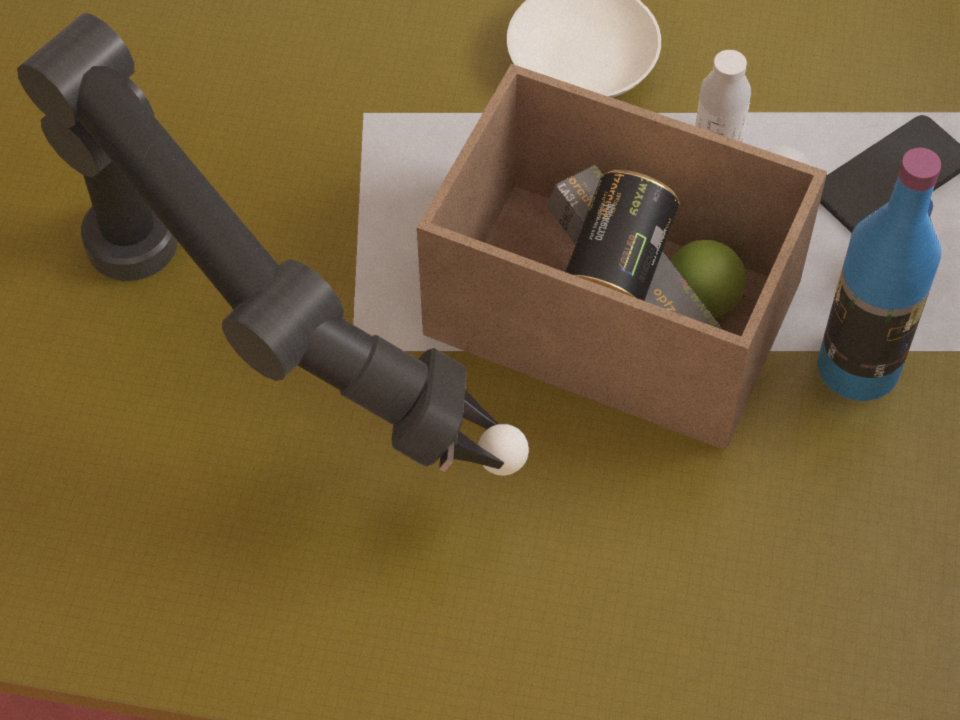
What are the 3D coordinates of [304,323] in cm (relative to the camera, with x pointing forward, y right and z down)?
(149.1, -13.9, -2.9)

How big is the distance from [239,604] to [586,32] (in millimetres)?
713

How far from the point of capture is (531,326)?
1.659 metres

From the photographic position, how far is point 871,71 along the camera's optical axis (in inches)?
75.57

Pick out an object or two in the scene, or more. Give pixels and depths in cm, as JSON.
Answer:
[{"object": "can", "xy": [624, 232], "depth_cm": 163.0}, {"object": "bottle", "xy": [725, 96], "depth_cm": 177.1}]

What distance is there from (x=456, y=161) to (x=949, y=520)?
0.533 meters

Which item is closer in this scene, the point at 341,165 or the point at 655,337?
the point at 655,337

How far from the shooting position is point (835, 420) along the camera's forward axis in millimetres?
1703

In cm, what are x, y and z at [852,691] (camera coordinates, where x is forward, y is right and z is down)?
(156.6, 30.9, 27.5)

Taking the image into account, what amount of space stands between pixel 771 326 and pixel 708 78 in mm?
265

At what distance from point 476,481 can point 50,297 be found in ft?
1.470

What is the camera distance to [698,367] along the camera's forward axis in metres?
1.597

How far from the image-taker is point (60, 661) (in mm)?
1584

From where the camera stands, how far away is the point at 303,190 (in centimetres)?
184.4

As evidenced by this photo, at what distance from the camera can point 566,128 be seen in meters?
1.733

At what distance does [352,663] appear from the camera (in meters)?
1.582
